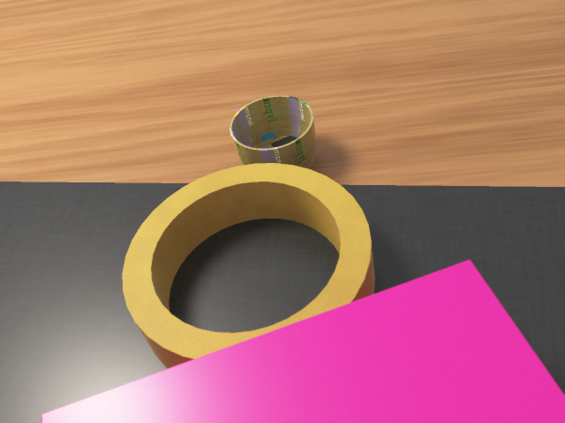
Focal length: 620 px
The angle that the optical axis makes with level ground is 46 deg.
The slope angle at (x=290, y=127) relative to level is 80 deg.
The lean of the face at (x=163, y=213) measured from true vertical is 90 deg.
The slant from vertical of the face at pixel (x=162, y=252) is 0 deg.
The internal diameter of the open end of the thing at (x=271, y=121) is 38mm.
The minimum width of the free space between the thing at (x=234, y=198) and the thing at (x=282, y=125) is 7mm.
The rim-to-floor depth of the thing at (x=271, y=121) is 23mm.
